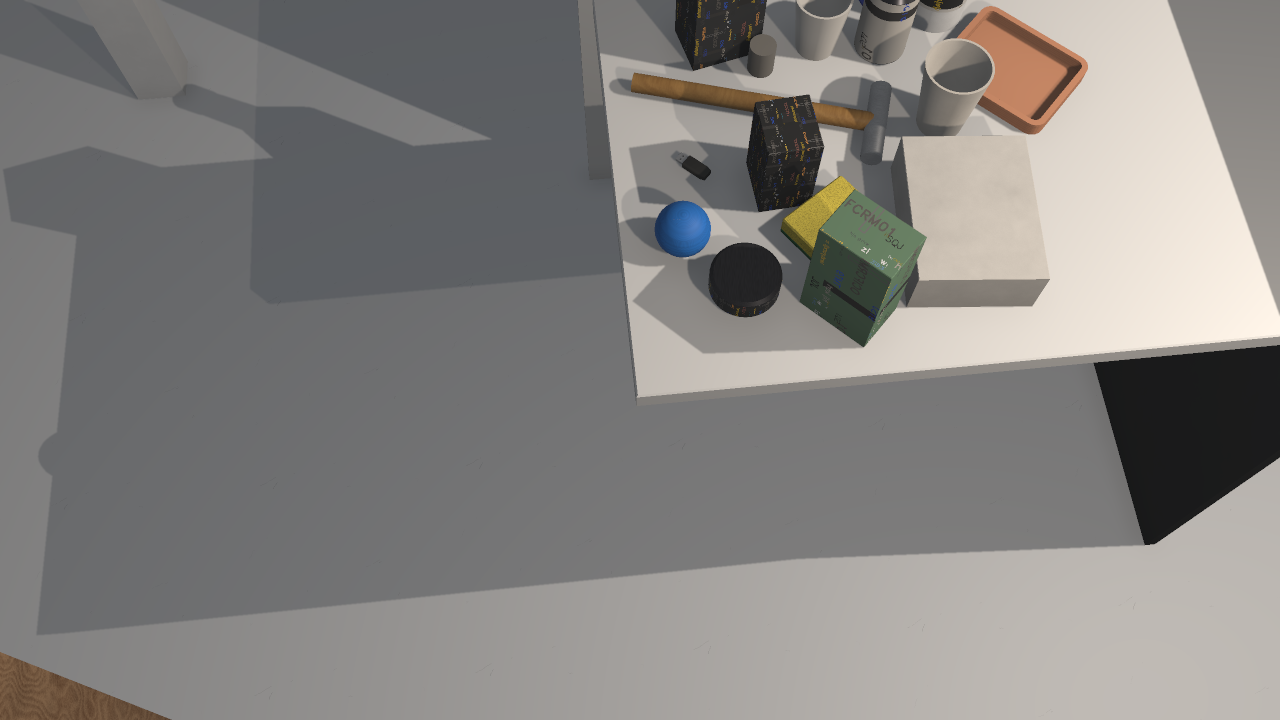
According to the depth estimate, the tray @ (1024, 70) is 1.56 metres from the camera.
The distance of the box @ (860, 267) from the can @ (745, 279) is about 0.17 metres.
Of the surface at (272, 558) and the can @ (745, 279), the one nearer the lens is the can @ (745, 279).
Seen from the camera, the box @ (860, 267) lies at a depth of 1.27 metres.
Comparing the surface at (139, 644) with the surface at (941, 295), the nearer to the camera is the surface at (941, 295).
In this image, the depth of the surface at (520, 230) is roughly 2.55 metres.
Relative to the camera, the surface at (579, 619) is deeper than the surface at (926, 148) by 0.78 metres.
